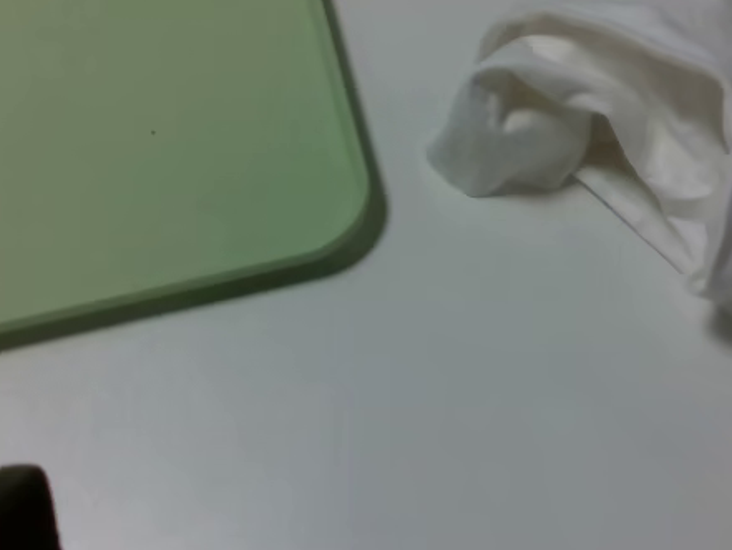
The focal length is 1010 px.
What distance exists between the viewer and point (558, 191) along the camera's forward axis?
363 millimetres

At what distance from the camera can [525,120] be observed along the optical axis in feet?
1.114

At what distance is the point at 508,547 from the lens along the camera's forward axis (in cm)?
30.1

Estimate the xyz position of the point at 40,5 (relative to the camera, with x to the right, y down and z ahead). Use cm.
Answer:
(-12.6, -10.5, 40.4)

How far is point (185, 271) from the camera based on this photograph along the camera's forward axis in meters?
0.344

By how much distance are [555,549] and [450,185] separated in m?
0.134

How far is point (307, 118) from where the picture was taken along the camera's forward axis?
373 mm

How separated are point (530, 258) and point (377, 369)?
0.067m

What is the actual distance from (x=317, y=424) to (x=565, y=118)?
132mm

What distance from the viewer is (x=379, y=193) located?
364mm

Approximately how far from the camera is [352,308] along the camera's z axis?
13.53 inches

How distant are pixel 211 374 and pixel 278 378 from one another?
0.072ft

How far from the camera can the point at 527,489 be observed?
12.19 inches

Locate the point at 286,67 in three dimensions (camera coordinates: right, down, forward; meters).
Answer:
(-0.030, -0.079, 0.385)

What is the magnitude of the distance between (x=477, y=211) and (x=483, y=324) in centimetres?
4.5

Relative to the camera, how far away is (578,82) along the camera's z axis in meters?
0.324

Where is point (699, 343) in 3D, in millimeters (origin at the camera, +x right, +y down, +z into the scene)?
(110, 23, 330)

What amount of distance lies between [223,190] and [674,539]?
18.9 centimetres
